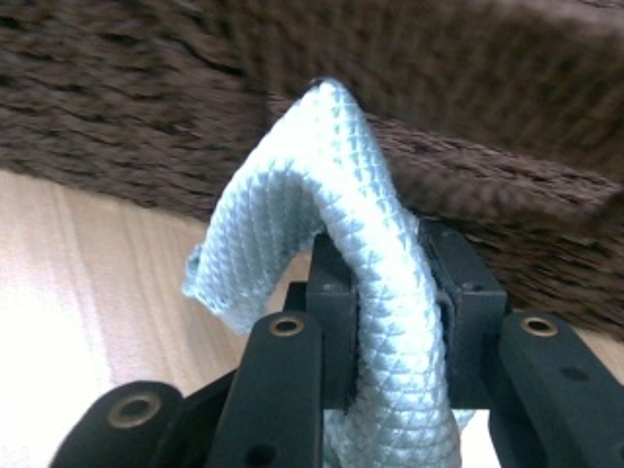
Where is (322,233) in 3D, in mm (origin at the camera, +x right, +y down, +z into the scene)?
(3, 0, 92)

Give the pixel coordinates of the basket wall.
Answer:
(539, 137)

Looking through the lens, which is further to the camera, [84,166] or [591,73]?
[84,166]

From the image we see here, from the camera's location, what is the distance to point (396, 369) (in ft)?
0.240

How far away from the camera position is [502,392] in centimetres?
6.7

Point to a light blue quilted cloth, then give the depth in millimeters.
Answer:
[365,293], 75 millimeters

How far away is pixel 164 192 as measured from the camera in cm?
16.2

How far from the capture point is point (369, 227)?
0.073 meters

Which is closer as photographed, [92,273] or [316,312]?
[316,312]

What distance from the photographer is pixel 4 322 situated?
6.43 inches

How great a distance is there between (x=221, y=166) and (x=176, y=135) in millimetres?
15

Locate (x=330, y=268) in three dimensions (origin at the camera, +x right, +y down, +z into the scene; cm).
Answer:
(0.4, 0.6, 8.0)

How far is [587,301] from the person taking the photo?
0.130 m

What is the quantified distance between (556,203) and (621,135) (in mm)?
34

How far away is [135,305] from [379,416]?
0.118 m

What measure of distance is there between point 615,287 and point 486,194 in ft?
0.187

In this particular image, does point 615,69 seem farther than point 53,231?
No

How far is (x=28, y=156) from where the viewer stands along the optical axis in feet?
0.565

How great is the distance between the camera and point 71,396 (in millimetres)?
152
